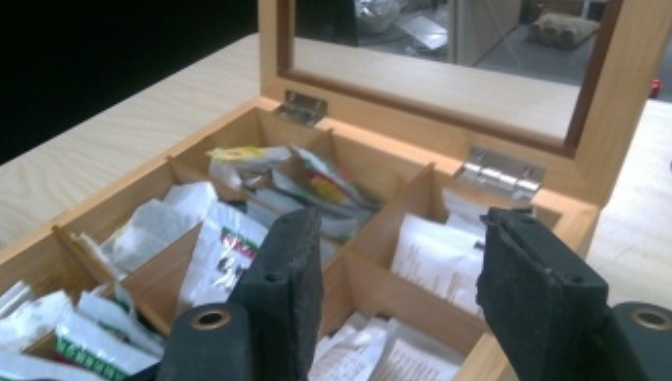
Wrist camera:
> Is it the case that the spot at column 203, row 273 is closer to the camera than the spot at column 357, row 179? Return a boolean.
True
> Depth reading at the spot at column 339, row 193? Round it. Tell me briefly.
The spot at column 339, row 193 sits about 9 inches away.
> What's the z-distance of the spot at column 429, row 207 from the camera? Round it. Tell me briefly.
9 inches, roughly.
